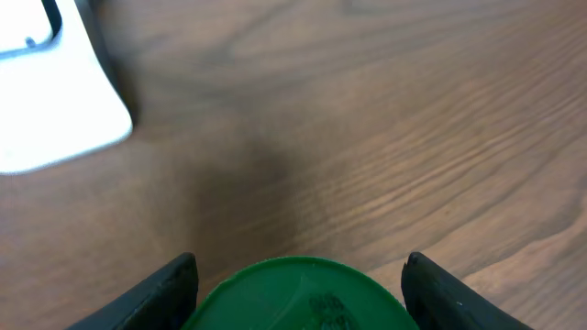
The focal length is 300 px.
(1) Depth reading at the spot at pixel (105, 156)?
A: 0.195 m
B: 0.137 m
Solution: A
(2) Depth reading at the spot at pixel (454, 294)?
A: 0.139 m
B: 0.067 m
Solution: B
(3) Depth reading at the spot at pixel (259, 111)?
A: 0.366 m
B: 0.218 m
Solution: B
(4) Depth reading at the spot at pixel (168, 100)?
A: 0.149 m
B: 0.217 m
Solution: B
(5) Depth reading at the spot at pixel (195, 290)?
A: 0.023 m
B: 0.011 m
C: 0.047 m
D: 0.098 m
Solution: D
(6) Depth reading at the spot at pixel (337, 131)?
A: 0.422 m
B: 0.216 m
C: 0.110 m
Solution: B
(7) Please report the distance between the lens and the spot at pixel (45, 115).
A: 0.094 m
B: 0.055 m
C: 0.161 m
Solution: C
